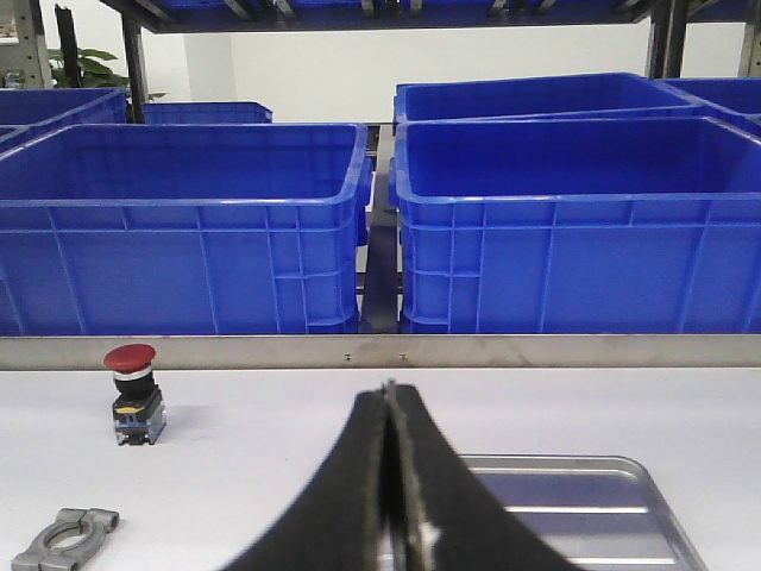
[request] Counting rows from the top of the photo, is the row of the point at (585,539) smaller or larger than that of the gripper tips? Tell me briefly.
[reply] The row number is larger for the point at (585,539).
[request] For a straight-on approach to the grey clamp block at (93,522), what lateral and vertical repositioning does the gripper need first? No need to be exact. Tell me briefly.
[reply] Roughly 7 in left and 8 in down.
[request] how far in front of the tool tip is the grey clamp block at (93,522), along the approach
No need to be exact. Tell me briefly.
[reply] 8 in in the pointing direction.
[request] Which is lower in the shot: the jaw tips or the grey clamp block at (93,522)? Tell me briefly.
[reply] The grey clamp block at (93,522) is lower in the shot.
